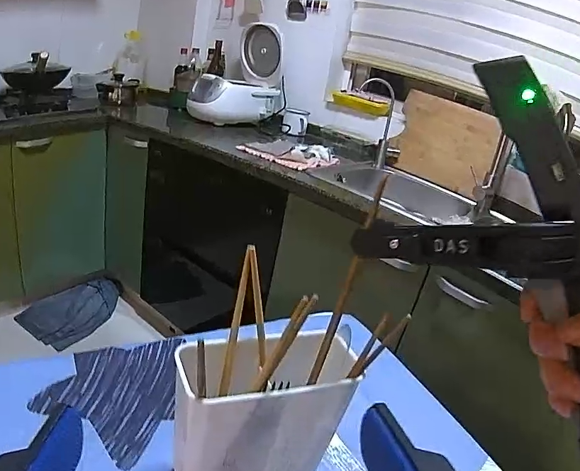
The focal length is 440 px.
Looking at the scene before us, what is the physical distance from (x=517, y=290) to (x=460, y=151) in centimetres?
66.6

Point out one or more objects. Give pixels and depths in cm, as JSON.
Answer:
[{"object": "sink", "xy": [402, 190], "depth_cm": 120.2}, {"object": "white utensil holder", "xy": [260, 438], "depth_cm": 31.4}, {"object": "dark striped cloth", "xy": [125, 396], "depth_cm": 44.7}]

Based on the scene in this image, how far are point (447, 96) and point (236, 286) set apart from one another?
0.990 metres

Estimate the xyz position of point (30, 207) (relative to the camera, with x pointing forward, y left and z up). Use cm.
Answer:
(142.9, 95.7, 13.3)

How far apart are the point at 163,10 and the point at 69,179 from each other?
102.1cm

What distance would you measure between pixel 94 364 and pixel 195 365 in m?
0.233

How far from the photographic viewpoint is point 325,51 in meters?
1.578

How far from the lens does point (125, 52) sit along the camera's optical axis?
2.004 meters

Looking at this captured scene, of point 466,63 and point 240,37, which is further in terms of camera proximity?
point 240,37

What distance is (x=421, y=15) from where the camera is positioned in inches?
54.73

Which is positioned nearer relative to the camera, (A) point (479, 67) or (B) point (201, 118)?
(A) point (479, 67)

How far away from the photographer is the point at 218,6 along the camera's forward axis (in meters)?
1.823

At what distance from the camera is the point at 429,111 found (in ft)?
4.591

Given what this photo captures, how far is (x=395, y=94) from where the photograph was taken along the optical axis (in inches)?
60.71

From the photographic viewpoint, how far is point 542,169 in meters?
0.174

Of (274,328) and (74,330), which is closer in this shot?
(274,328)

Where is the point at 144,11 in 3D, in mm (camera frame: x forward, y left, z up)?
(1995, 704, 1206)

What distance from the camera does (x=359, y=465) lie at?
42.9 centimetres
